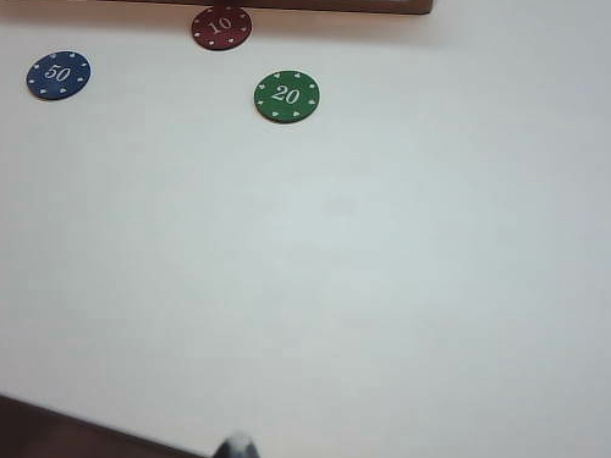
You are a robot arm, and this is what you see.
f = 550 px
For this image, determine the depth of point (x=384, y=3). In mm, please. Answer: 353 millimeters
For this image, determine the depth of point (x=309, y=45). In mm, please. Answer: 348 millimeters
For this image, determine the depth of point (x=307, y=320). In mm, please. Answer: 260 millimeters
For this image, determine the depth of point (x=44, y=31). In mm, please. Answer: 361 millimeters
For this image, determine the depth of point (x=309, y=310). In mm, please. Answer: 262 millimeters
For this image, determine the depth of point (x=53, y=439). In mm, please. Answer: 236 millimeters
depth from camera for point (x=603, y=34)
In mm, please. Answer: 345 millimeters
